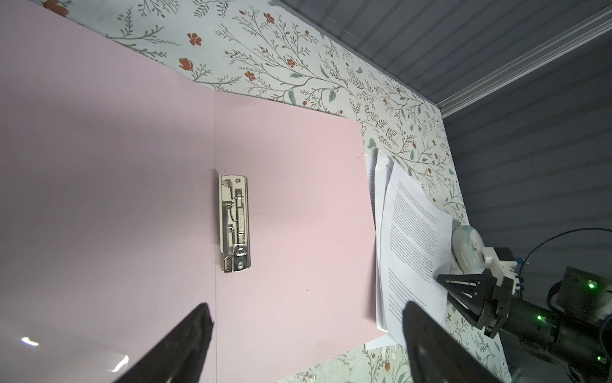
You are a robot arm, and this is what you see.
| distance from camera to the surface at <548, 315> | 32.7 centimeters |
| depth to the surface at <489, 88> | 65.0 centimeters |
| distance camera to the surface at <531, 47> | 55.2 centimeters |
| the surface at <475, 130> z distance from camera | 67.7 centimeters |
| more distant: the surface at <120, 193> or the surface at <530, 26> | the surface at <530, 26> |
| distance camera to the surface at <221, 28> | 29.6 centimeters |
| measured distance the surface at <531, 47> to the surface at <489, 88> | 11.5 centimeters |
